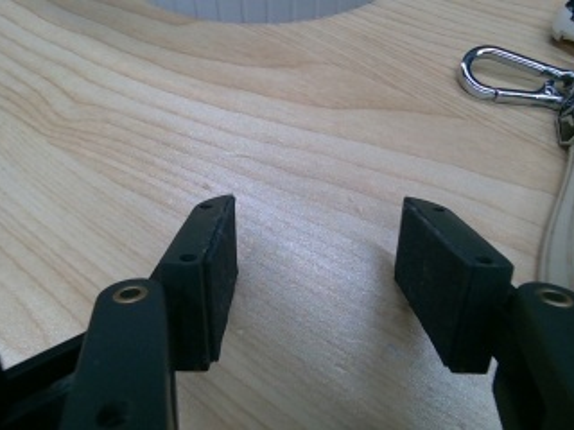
Question: Which has the lower depth value, the point at (128, 201) or the point at (208, 400)?
Answer: Closer: the point at (208, 400)

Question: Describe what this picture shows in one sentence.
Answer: Two black gripper fingers are held open over a light wood-grain surface, with a shiny metal clip attached to something beige at the right and part of a ridged grey object at the top.

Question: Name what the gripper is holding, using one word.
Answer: Nothing

Question: Work out whether the point at (485, 395) or the carabiner @ (506, 74) is the more distant one.
Answer: The more distant is the carabiner @ (506, 74).

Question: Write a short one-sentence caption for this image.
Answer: An open black gripper hovers over a pale wooden surface near a silver clip.

Question: How far are the point at (503, 147) and the carabiner @ (506, 74) from each other in cm?
Answer: I'd say 3.8 cm.

